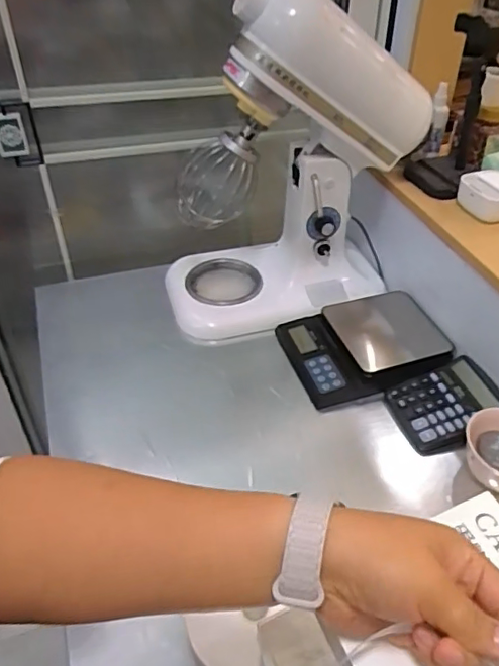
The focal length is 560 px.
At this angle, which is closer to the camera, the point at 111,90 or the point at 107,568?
the point at 107,568

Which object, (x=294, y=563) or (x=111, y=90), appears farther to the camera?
(x=111, y=90)

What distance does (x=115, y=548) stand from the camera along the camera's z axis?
12.77 inches

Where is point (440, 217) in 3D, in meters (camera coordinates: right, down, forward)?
(0.298, -0.180, 0.836)

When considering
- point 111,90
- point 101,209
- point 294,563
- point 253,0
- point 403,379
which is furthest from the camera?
point 101,209

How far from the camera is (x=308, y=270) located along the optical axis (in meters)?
0.998

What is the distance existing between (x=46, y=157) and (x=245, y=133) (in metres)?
0.358

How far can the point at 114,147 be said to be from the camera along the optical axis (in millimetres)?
996

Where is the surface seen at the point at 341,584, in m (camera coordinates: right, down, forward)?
(0.050, 0.131, 0.295)

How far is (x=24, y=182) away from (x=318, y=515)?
1.510m

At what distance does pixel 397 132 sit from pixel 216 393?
49.9 centimetres

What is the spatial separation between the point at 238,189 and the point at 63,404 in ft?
1.442

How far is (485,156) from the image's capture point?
92.4cm

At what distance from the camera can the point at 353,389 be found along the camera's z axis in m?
0.830

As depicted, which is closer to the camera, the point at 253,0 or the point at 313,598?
the point at 313,598

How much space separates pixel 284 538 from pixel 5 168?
1.511 m

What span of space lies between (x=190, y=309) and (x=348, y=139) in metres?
0.385

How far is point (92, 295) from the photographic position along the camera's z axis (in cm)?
106.6

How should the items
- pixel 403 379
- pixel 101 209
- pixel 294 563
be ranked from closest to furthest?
1. pixel 294 563
2. pixel 403 379
3. pixel 101 209

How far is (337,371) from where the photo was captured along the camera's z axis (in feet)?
2.792

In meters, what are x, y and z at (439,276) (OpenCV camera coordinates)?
(0.345, -0.102, 0.977)

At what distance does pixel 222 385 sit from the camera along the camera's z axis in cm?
92.8

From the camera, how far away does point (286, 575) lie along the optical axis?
301 millimetres
